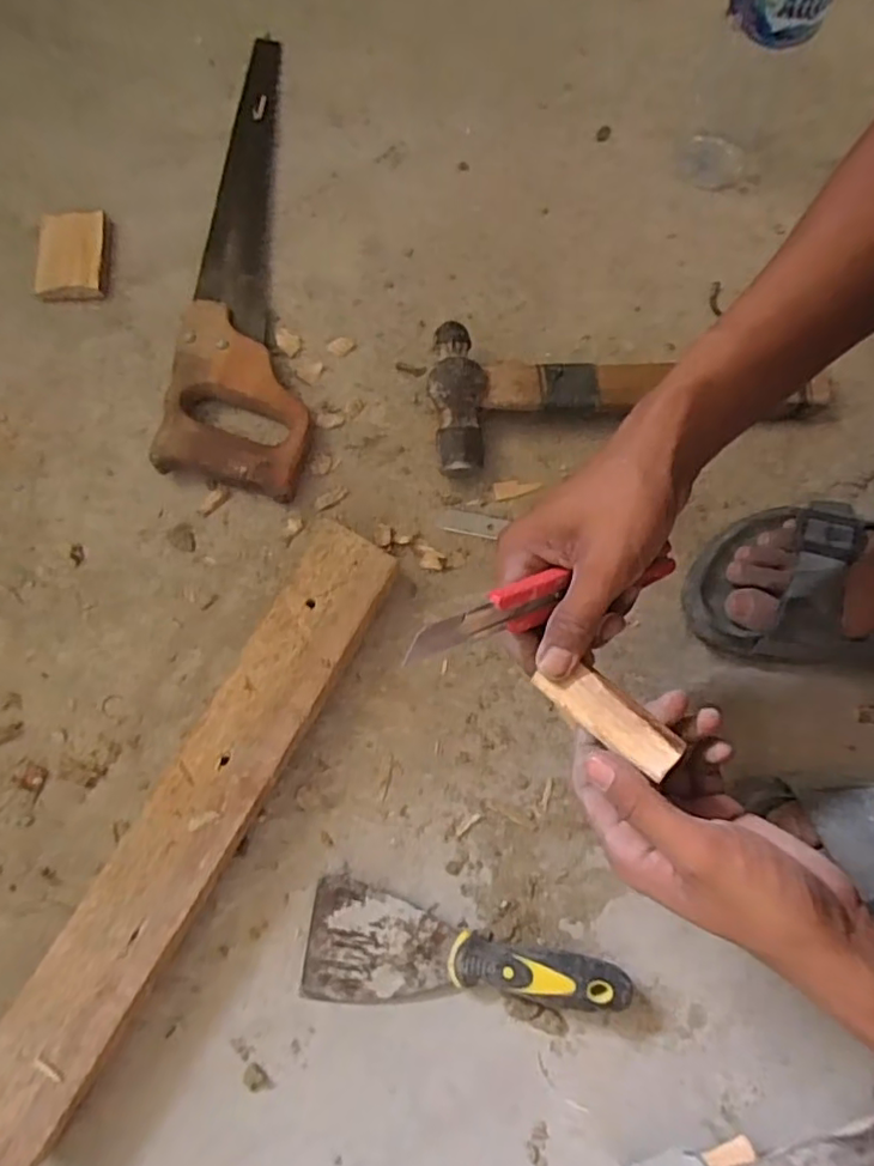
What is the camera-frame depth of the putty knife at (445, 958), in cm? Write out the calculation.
Edges: (309, 933), (634, 988)
True size across the line of sight ≈ 20.4 cm
Apparent size = √((634 - 309)² + (988 - 933)²) = 330 px
Focal length ≈ 670 px
Distance from the camera = focal length × true size / apparent size = 670 × 20.4 / 330 = 41.4 cm
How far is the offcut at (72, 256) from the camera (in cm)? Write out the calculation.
Edges: (73, 211), (73, 303)
True size across the line of sight ≈ 7.3 cm
Apparent size = 303 - 211 = 92 px
Distance from the camera = focal length × true size / apparent size = 670 × 7.3 / 92 = 53.2 cm
